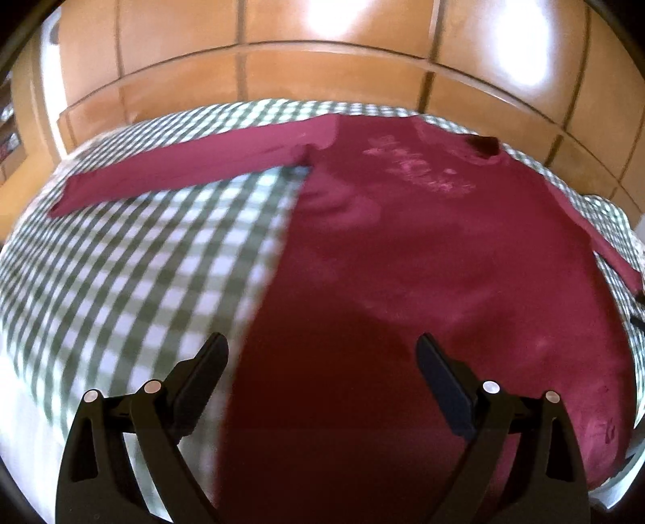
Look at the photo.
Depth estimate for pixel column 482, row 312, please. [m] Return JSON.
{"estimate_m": 0.129}
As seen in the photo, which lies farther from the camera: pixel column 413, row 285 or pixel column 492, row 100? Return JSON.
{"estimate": "pixel column 492, row 100"}
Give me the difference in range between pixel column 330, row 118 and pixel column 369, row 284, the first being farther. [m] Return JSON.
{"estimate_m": 0.148}
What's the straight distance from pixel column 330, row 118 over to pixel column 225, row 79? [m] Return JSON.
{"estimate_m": 0.338}
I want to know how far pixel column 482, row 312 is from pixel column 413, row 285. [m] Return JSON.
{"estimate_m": 0.050}
